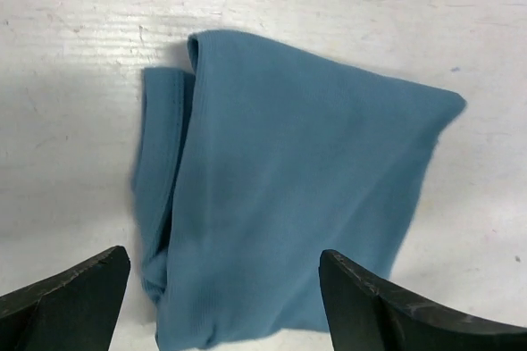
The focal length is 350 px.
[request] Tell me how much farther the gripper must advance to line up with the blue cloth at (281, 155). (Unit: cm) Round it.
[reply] Around 7 cm forward.
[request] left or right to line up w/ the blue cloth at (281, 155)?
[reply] right
